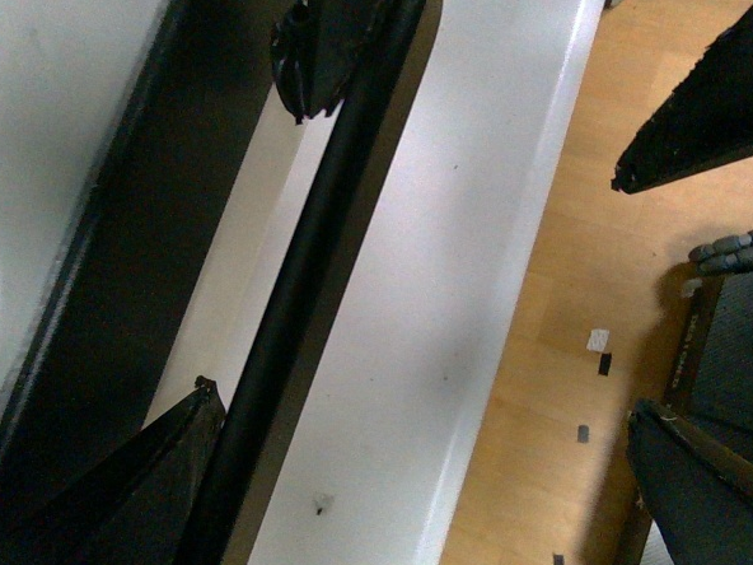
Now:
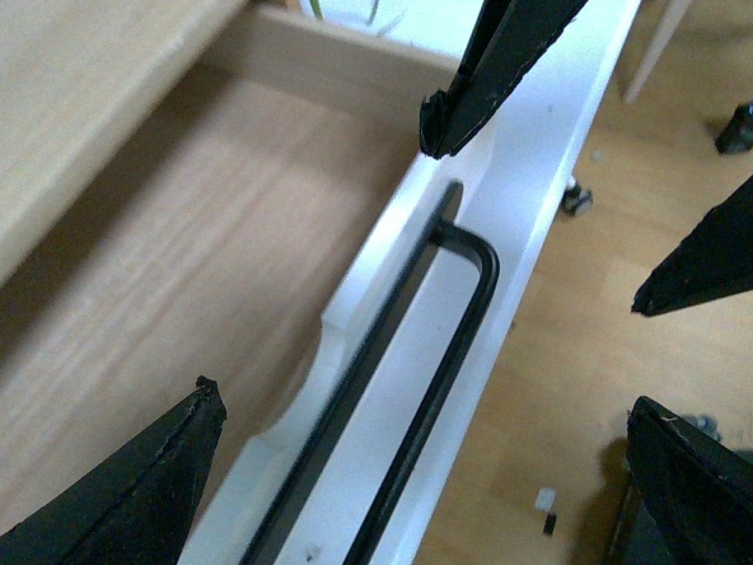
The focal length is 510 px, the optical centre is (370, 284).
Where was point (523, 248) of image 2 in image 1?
[570, 21]
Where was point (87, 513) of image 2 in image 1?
on the gripper
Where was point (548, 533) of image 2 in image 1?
[604, 374]
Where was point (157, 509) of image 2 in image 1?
on the gripper
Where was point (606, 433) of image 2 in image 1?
[661, 261]
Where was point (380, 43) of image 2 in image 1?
out of view
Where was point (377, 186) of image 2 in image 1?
out of view
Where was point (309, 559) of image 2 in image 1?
[319, 511]
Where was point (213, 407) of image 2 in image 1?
on the gripper
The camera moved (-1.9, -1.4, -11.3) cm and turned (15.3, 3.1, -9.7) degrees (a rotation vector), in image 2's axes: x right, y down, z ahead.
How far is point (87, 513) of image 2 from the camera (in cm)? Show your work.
Same point in image 1: it moves with the camera, so can't triangulate
Depth ≈ 6.6 cm
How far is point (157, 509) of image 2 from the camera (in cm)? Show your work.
Same point in image 1: it moves with the camera, so can't triangulate
Depth ≈ 7.8 cm
